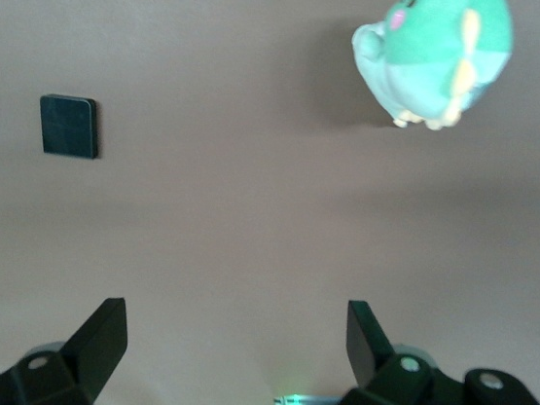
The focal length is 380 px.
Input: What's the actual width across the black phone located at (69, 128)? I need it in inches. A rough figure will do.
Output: ~3 inches
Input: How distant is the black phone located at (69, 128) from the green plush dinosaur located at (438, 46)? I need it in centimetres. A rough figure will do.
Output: ~47 centimetres
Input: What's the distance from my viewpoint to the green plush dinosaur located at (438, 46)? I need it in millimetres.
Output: ~306 millimetres
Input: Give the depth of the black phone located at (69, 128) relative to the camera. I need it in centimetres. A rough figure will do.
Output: ~52 centimetres
